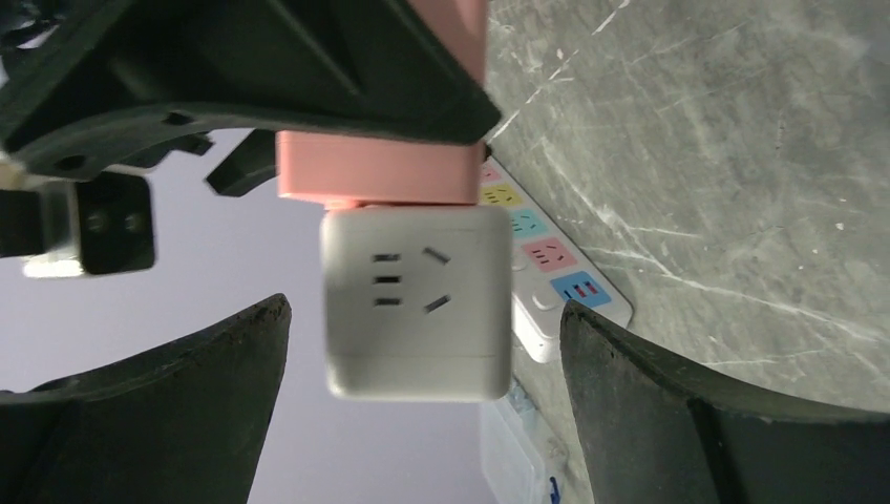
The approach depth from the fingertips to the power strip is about 121 millimetres.
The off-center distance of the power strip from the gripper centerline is 90 millimetres right.
